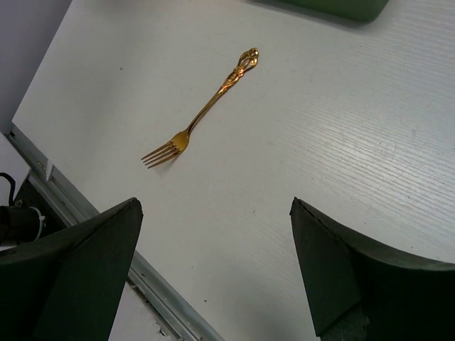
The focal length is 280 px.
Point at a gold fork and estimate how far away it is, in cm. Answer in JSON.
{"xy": [203, 114], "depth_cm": 36.6}
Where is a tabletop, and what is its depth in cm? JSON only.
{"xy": [341, 156], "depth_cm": 27.9}
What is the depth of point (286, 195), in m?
0.297
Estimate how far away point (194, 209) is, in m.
0.346
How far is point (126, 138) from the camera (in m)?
0.424
